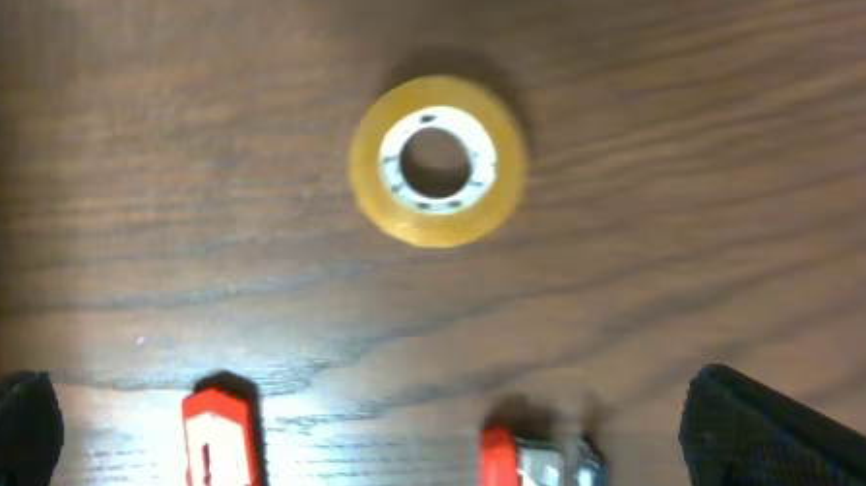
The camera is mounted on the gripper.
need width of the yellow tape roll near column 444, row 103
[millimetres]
56 millimeters.
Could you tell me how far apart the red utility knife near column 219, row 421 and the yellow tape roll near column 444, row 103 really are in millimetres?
134 millimeters.
